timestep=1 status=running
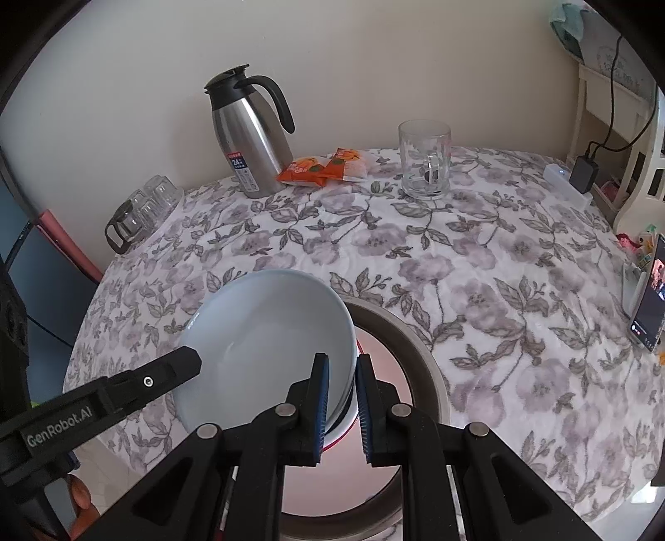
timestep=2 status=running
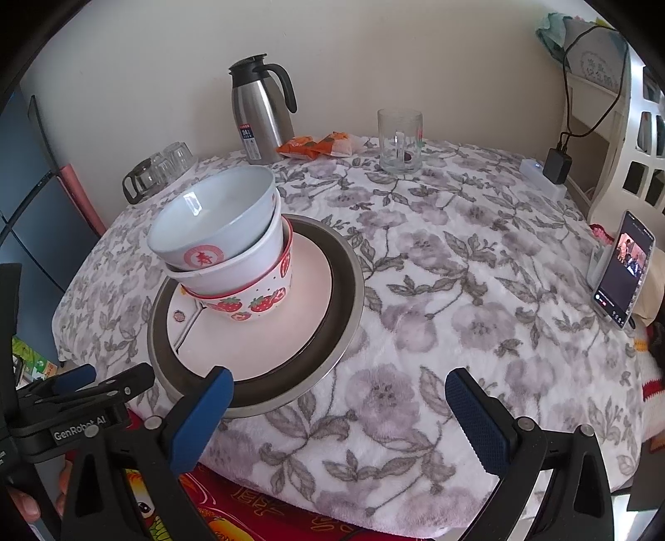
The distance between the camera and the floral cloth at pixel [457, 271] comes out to 10.9 inches.
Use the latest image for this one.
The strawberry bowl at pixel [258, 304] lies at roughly 8.2 inches from the camera.
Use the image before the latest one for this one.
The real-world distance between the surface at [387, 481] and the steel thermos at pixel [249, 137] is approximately 20.4 inches.
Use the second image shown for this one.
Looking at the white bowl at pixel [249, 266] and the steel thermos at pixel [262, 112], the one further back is the steel thermos.
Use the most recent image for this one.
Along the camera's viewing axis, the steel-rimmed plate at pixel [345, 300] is 8.5 inches out.
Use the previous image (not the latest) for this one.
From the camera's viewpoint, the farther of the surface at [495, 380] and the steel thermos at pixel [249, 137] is the steel thermos at pixel [249, 137].
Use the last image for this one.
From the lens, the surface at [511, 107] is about 15.3 inches away.
